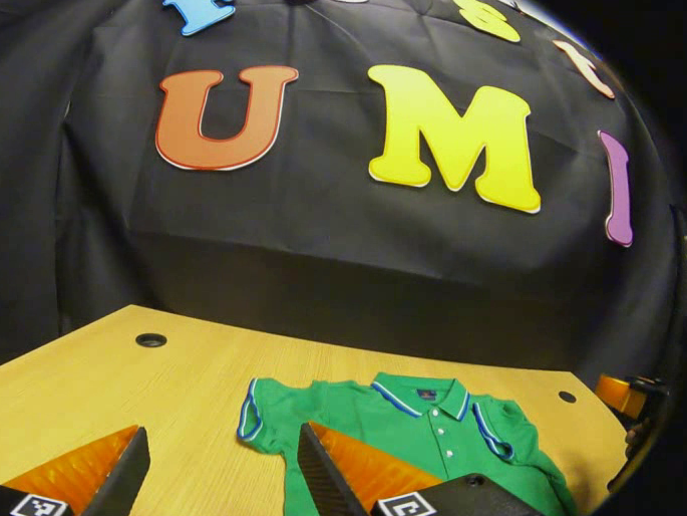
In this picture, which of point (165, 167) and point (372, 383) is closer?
point (372, 383)

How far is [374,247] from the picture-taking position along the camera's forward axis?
0.555 m

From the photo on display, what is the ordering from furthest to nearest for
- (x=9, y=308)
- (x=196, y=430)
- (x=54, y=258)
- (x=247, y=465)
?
(x=54, y=258) > (x=9, y=308) > (x=196, y=430) > (x=247, y=465)

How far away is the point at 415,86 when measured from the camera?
539 mm

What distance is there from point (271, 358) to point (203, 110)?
0.557 meters

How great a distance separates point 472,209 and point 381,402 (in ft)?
1.298

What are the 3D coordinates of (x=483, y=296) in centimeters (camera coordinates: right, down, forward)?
(27.2, 6.9, 56.5)

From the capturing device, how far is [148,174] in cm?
53.7

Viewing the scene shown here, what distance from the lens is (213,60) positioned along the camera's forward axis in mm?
548

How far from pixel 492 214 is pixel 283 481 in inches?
22.10

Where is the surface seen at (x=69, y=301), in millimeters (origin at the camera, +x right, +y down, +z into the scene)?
(-643, 102, 551)

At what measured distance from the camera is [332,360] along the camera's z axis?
1.653 ft

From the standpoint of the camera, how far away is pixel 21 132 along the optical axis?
1.235 ft

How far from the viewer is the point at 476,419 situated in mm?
364

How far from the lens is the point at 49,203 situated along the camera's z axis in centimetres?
48.1

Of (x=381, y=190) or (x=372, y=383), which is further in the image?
(x=381, y=190)

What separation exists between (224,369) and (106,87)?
0.733m

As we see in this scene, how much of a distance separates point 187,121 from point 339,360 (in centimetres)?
59.2

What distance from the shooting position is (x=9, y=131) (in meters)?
0.345

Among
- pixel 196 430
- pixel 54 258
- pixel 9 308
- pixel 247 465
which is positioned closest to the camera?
pixel 247 465

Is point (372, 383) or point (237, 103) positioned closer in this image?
point (372, 383)

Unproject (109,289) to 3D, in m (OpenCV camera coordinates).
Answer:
(-0.507, 0.068, 0.564)

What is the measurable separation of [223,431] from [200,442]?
31 millimetres
